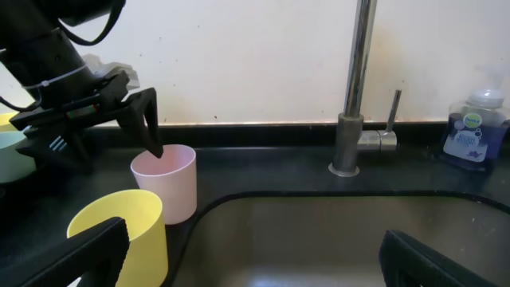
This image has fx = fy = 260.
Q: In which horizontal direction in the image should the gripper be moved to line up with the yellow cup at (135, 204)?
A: Left.
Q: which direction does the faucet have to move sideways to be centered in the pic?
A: Left.
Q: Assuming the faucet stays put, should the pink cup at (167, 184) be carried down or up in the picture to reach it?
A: Up.
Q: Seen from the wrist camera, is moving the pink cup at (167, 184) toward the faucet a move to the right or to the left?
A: Right.
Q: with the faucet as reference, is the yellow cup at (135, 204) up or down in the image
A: Down.
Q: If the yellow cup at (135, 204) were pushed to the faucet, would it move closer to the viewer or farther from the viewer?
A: Farther.
